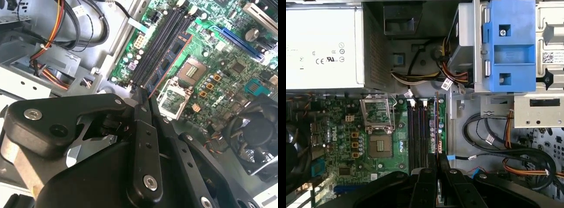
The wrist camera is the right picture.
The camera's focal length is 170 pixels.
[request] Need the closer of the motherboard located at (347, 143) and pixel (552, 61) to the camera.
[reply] pixel (552, 61)
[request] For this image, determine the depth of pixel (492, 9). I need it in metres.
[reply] approx. 0.151 m
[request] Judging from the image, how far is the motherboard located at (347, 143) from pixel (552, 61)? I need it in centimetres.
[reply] approx. 32.4 cm
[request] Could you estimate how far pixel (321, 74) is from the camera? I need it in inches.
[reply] approx. 6.5 in
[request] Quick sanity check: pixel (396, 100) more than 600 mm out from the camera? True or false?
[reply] false
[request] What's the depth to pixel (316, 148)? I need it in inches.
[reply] approx. 12.0 in
